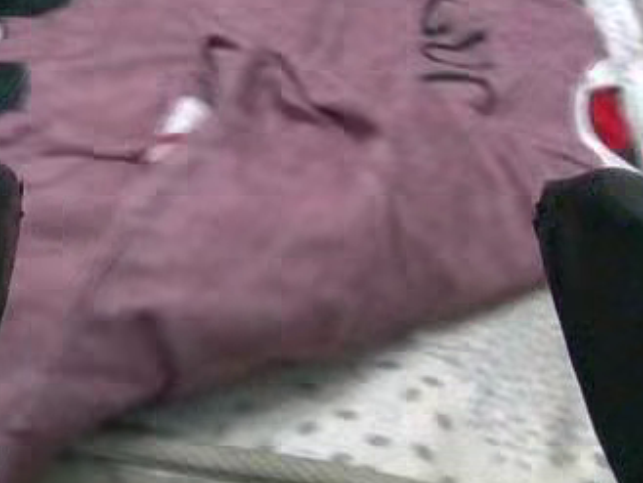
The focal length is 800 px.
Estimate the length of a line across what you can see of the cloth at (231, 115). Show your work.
Actual size: about 29.6 cm
Edge pixels: (29, 100), (580, 142)
Size in the image = sqrt((580 - 29)^2 + (142 - 100)^2) = 553 px
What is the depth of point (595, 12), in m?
0.568
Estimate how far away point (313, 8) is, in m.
0.530
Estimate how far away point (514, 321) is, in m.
0.355
